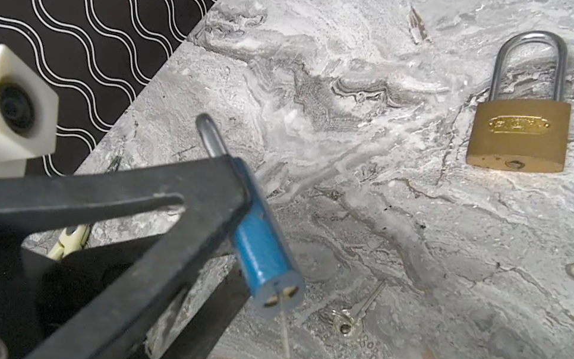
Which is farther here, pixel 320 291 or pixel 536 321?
pixel 320 291

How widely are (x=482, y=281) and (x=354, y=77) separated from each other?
8.07 inches

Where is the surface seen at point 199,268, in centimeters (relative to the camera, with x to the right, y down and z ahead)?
(-2.1, 2.1, 9.7)

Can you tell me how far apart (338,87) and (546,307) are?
23.4 cm

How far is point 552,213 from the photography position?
23.6cm

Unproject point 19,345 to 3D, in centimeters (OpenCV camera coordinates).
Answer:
(-6.0, 3.5, 9.0)

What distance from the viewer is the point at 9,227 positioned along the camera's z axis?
0.331 ft

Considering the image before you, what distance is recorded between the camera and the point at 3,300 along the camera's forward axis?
0.092 meters

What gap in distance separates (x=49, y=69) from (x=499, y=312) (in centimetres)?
50.9

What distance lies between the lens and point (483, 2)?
35.3cm

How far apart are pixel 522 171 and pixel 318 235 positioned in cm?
14.3

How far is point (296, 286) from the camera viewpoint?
10.6cm

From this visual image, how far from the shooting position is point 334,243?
28.4 centimetres

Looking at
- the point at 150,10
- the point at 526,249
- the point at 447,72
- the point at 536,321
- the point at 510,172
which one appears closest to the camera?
the point at 536,321

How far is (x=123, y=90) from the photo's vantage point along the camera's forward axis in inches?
21.79

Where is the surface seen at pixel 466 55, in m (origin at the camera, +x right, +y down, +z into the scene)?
(0.147, -0.094, 0.329)

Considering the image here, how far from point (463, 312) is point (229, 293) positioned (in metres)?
0.158

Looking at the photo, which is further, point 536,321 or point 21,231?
point 536,321

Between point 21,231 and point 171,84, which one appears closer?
point 21,231

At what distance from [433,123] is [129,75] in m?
0.418

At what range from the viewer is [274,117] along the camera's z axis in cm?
38.0

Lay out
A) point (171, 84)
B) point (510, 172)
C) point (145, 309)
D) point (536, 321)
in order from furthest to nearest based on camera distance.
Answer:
1. point (171, 84)
2. point (510, 172)
3. point (536, 321)
4. point (145, 309)

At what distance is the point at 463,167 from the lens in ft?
0.904
